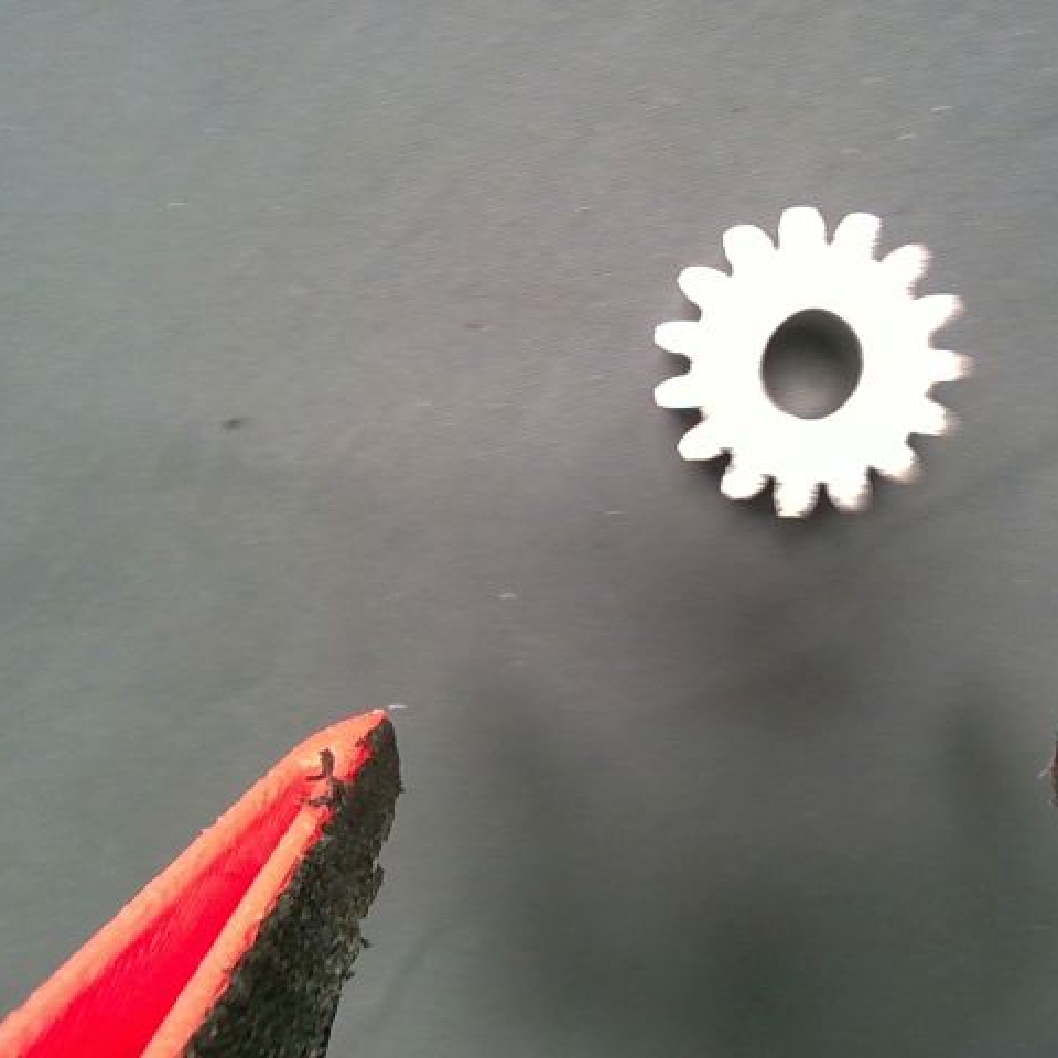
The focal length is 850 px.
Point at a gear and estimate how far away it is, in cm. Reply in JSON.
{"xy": [810, 274], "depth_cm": 11.4}
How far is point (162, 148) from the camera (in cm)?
13.8
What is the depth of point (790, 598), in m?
0.144
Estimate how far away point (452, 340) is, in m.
0.140
